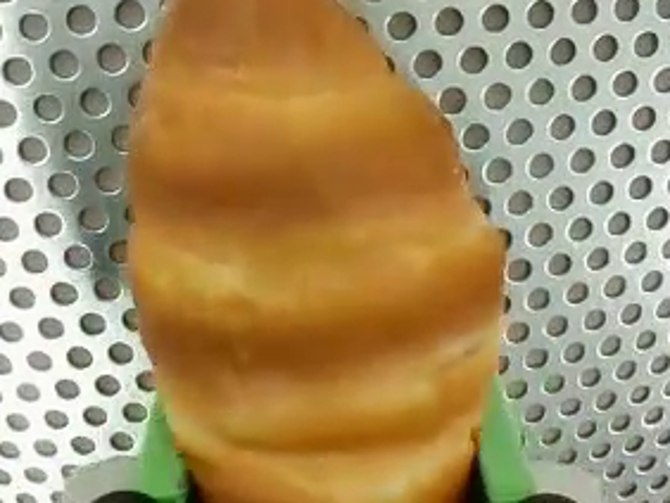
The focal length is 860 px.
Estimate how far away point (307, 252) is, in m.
0.10
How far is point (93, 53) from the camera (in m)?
0.14
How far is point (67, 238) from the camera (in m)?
0.15
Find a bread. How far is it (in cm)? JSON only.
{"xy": [314, 255], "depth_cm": 10.5}
